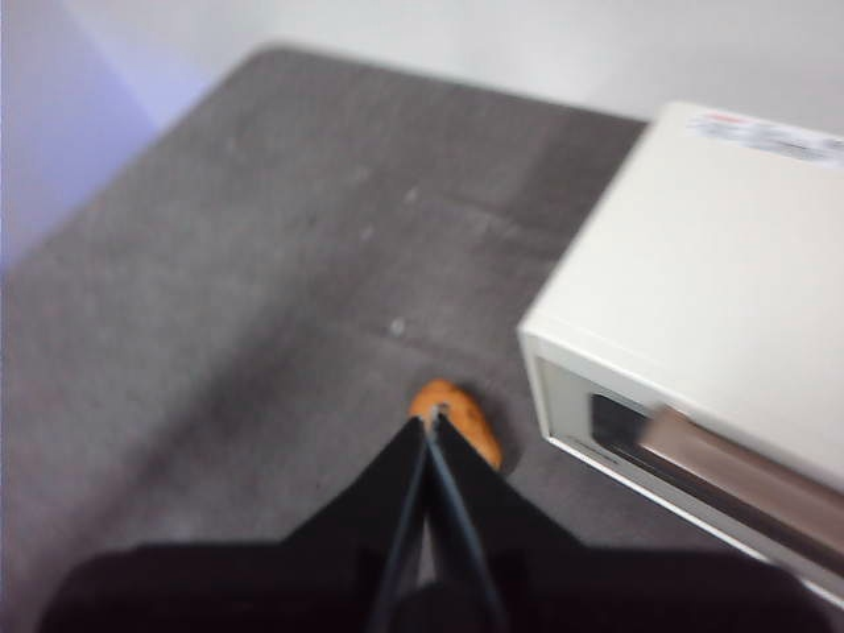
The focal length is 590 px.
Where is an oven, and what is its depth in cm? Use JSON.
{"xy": [699, 290], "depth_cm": 32.1}
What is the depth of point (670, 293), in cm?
32.3
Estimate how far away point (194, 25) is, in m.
1.036
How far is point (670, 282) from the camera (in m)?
0.327
